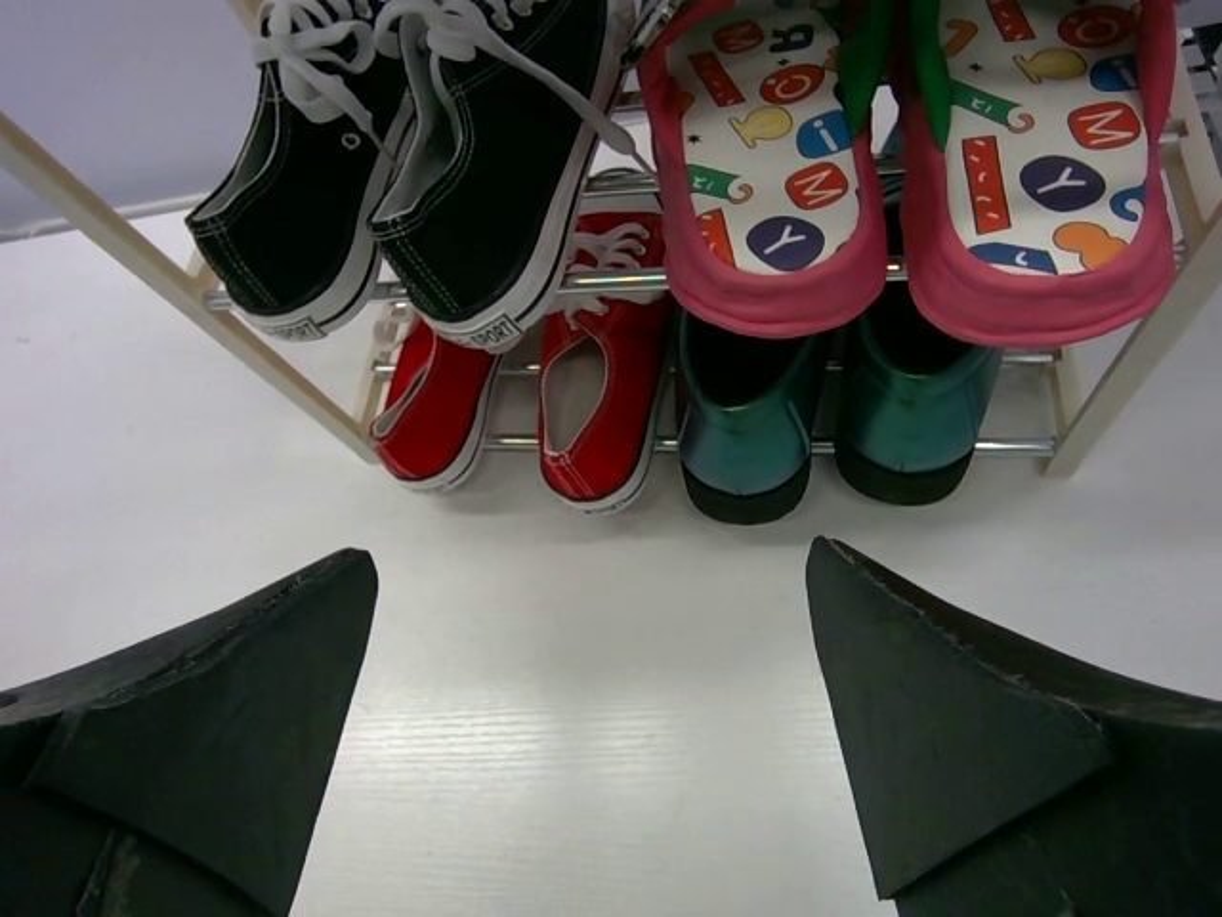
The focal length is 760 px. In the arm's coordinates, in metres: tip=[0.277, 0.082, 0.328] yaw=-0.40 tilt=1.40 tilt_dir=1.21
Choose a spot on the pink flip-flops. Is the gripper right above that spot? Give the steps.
Pink flip-flops: at (917, 153)
Where the gripper would land: (738, 769)
Gap right in the image ≈ 0.105 m
Gap up in the image ≈ 0.180 m
Image right, in the arm's axes = (cos(yaw), sin(yaw)) = (cos(-0.40), sin(-0.40)) = (0.921, -0.389)
Image up, in the arm's axes = (-sin(yaw), cos(yaw)) = (0.389, 0.921)
Move = gap right × image right + gap up × image up = 0.105 × (0.921, -0.389) + 0.180 × (0.389, 0.921) = (0.167, 0.125) m
Target = tip + move = (0.277, 0.082) + (0.167, 0.125) = (0.444, 0.207) m
Length of the move = √(0.167² + 0.125²) = 0.209 m
Lined up (within 0.02 m)? 0.209 ≥ 0.02, so no
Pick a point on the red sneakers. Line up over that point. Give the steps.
Red sneakers: at (615, 436)
Where the gripper would land: (738, 769)
Gap right in the image ≈ -0.044 m
Gap up in the image ≈ 0.161 m
Image right, in the arm's axes = (cos(yaw), sin(yaw)) = (cos(-0.40), sin(-0.40)) = (0.921, -0.389)
Image up, in the arm's axes = (-sin(yaw), cos(yaw)) = (0.389, 0.921)
Move = gap right × image right + gap up × image up = -0.044 × (0.921, -0.389) + 0.161 × (0.389, 0.921) = (0.022, 0.165) m
Target = tip + move = (0.277, 0.082) + (0.022, 0.165) = (0.299, 0.247) m
Length of the move = √(0.022² + 0.165²) = 0.166 m
Lined up before the move (within 0.02 m)? 0.166 ≥ 0.02, so no
